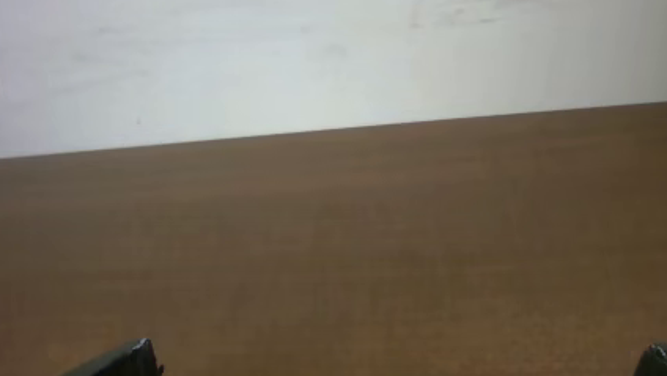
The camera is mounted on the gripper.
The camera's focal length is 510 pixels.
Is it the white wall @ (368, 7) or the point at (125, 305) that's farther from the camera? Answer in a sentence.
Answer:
Between the white wall @ (368, 7) and the point at (125, 305), the greater distance from the camera belongs to the white wall @ (368, 7).
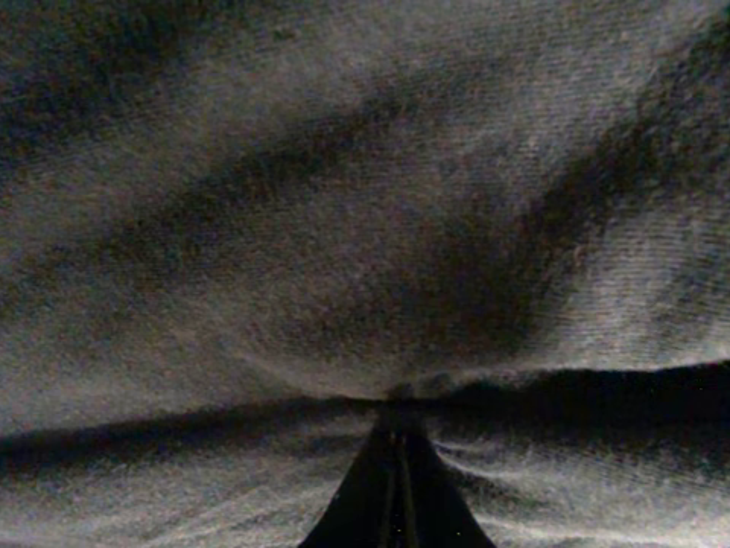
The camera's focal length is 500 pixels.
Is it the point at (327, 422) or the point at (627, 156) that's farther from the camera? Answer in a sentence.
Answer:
Between the point at (327, 422) and the point at (627, 156), the greater distance from the camera belongs to the point at (327, 422).
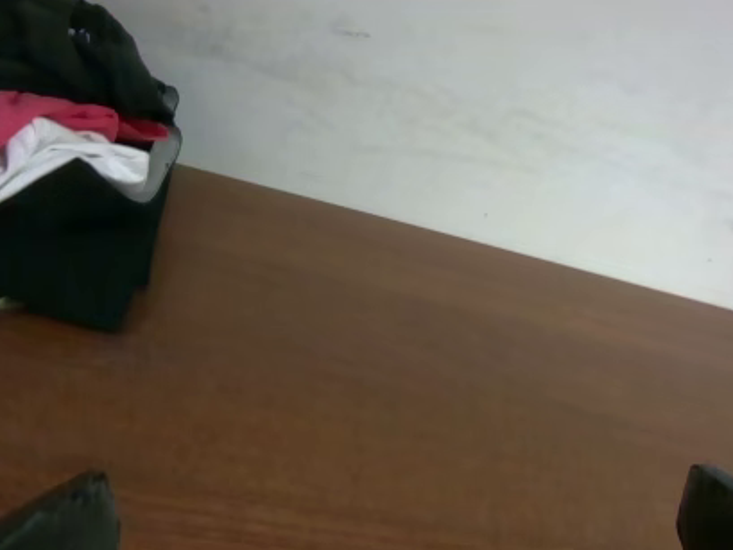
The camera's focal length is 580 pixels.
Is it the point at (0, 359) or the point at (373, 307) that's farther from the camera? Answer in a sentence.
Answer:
Between the point at (0, 359) and the point at (373, 307), the greater distance from the camera belongs to the point at (373, 307).
